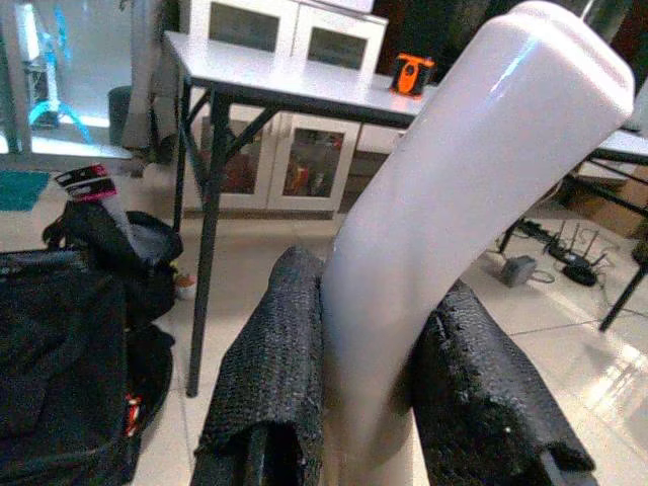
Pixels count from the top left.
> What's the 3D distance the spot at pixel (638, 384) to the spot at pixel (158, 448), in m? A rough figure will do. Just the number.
1.32
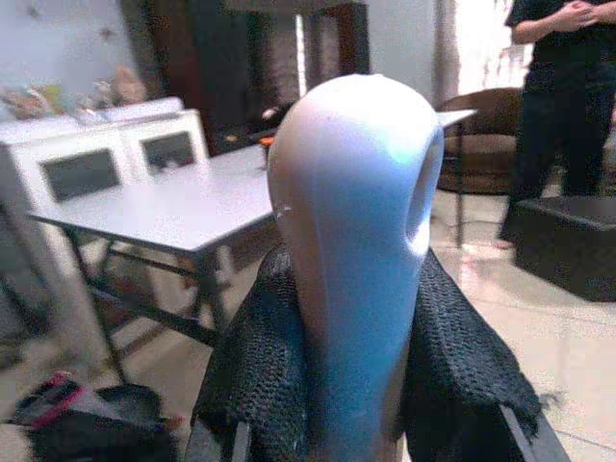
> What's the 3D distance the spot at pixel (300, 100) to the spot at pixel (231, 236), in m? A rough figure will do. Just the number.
0.61
